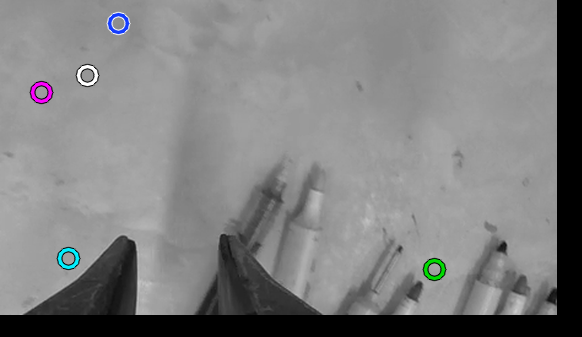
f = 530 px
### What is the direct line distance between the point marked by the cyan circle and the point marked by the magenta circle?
6.4 cm.

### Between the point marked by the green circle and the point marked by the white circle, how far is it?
14.8 cm.

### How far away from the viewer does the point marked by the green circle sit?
20.7 cm.

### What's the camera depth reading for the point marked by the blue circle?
18.9 cm.

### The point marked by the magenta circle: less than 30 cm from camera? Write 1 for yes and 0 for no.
1

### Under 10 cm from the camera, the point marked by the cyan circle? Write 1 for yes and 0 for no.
0

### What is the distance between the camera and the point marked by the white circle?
18.9 cm.

